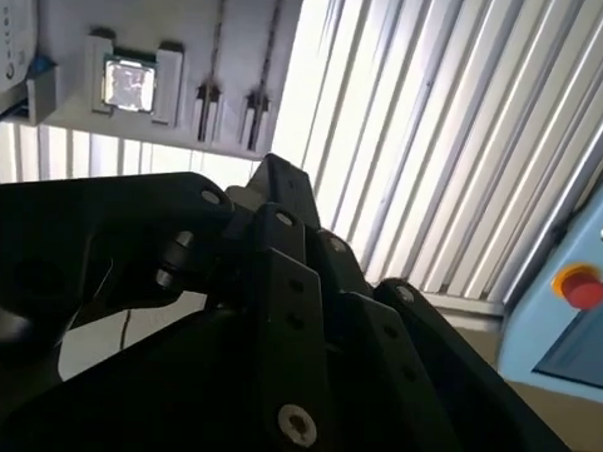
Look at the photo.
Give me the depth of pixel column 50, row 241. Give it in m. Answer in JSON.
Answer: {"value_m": 0.076}
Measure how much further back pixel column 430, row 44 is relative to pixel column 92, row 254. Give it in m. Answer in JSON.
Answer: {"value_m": 0.258}
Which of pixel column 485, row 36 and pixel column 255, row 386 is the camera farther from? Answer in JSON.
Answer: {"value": "pixel column 485, row 36"}
